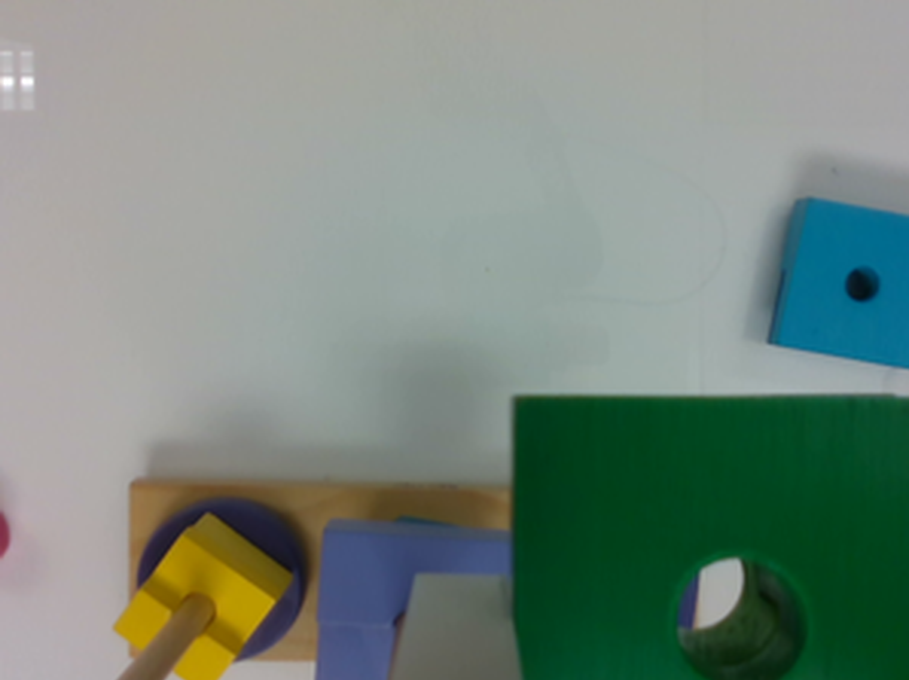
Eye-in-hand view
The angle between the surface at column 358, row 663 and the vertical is 74°.
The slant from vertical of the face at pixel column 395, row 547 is 86°.
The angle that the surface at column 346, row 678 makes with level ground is 16°.
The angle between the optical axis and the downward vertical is 3°.
